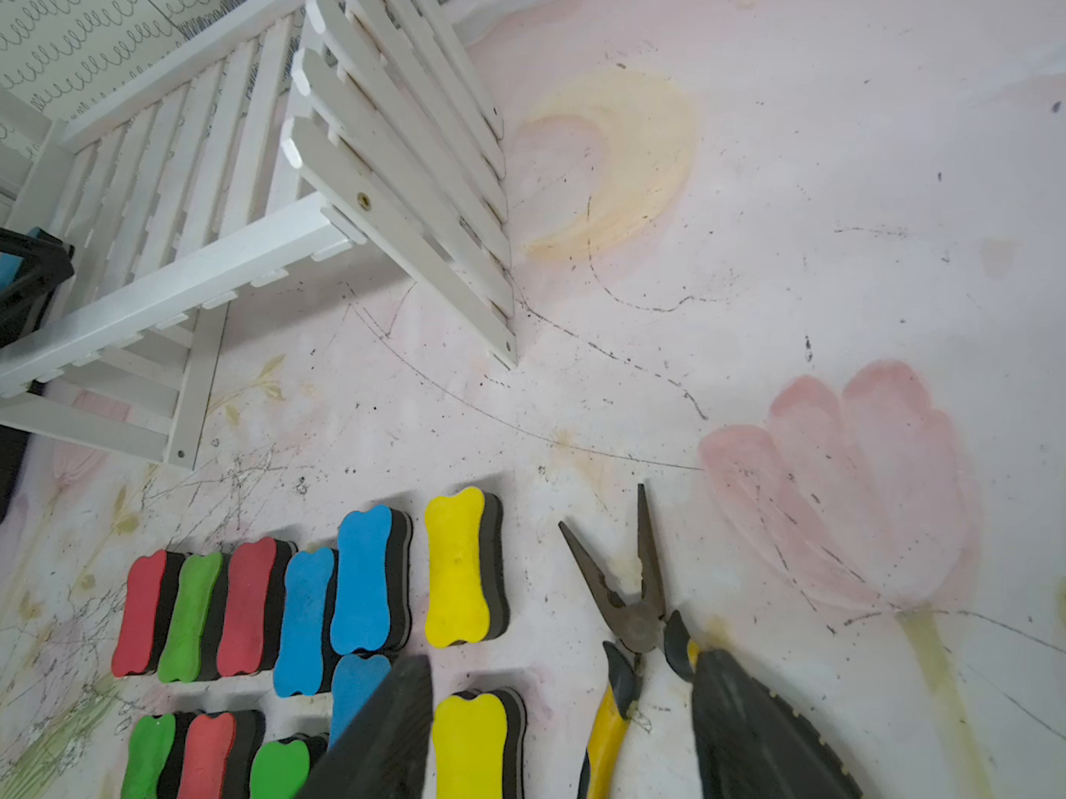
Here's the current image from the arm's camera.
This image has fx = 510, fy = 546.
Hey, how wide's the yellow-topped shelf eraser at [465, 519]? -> 0.037 m
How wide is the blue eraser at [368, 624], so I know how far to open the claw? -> 0.040 m
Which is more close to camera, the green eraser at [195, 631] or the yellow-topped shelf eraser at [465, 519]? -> The yellow-topped shelf eraser
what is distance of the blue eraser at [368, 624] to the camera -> 0.270 m
